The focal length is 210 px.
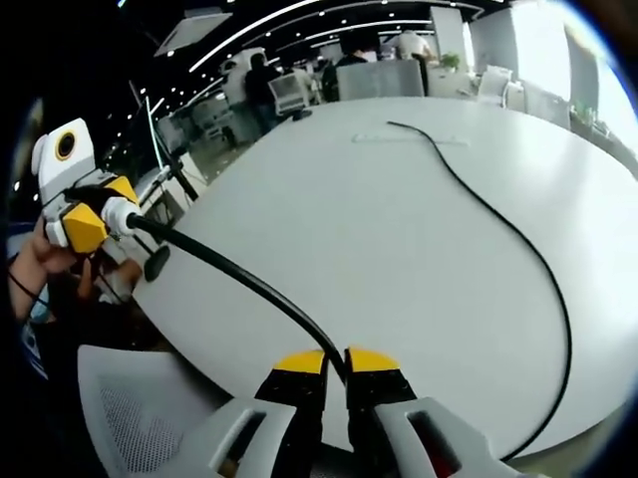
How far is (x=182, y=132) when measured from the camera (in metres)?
3.53

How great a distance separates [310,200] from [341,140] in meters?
0.27

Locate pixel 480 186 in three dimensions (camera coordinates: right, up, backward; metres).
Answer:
(0.262, 0.103, -0.283)

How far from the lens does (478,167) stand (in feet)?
1.04

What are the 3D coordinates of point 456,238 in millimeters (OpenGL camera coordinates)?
(164, 10, -237)

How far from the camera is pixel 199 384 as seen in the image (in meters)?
0.20

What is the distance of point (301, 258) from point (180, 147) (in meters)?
5.31

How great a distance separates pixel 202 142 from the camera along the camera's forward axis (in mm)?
3801

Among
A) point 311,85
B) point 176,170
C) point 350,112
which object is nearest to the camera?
point 176,170

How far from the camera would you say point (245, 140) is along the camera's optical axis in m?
3.43

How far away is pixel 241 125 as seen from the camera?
3.10m

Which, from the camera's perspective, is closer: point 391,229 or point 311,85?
point 391,229

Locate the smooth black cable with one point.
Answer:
(199, 253)

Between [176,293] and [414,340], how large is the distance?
1.289 ft

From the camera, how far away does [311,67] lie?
246.9 centimetres

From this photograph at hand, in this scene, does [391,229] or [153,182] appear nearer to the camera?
[391,229]

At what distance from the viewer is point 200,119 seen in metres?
3.40

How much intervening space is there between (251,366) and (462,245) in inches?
11.49
